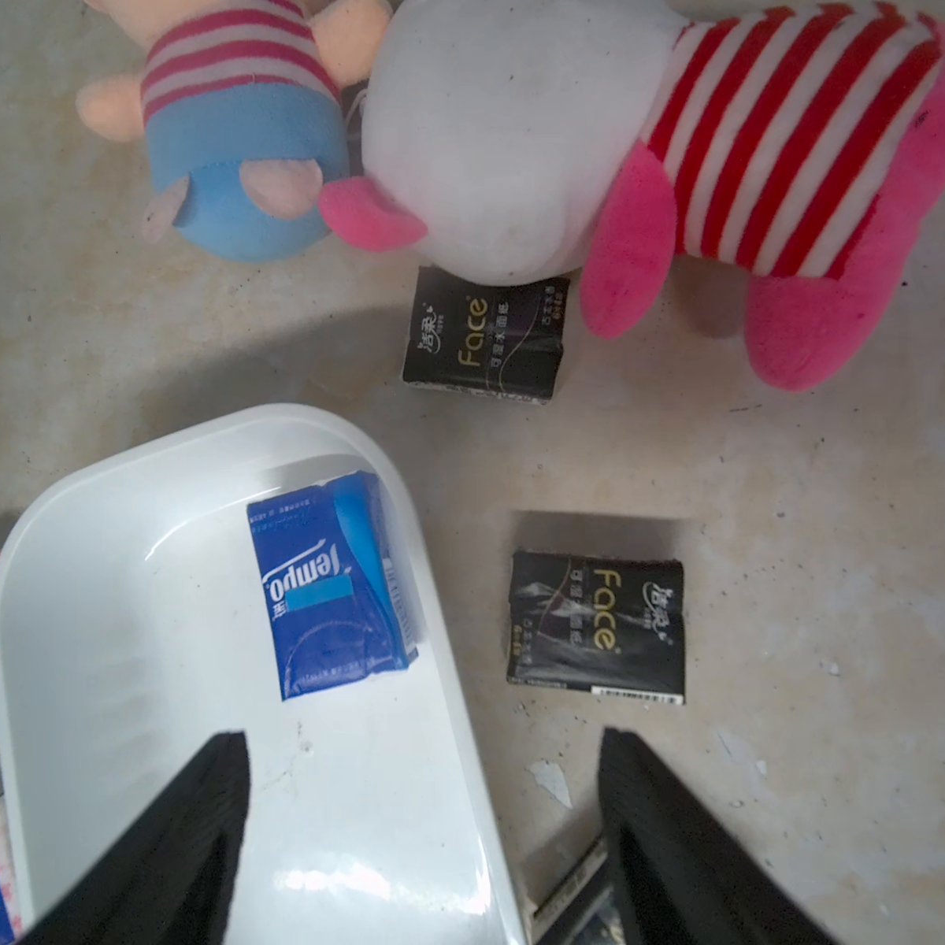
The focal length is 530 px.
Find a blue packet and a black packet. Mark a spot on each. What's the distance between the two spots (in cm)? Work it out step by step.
Blue packet: at (339, 621), depth ≈ 19.7 cm
Black packet: at (486, 332), depth ≈ 21.1 cm
Difference in the image plane ≈ 11.8 cm
Depth difference = 21.1 − 19.7 = 1.4 cm
Total distance = √(difference in the image plane² + depth difference²) = √(11.8² + 1.4²) = 11.9 cm
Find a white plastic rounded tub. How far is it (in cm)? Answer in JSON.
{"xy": [128, 618], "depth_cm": 24.2}
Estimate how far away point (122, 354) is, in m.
0.27
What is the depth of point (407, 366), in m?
0.22
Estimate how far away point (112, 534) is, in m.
0.23
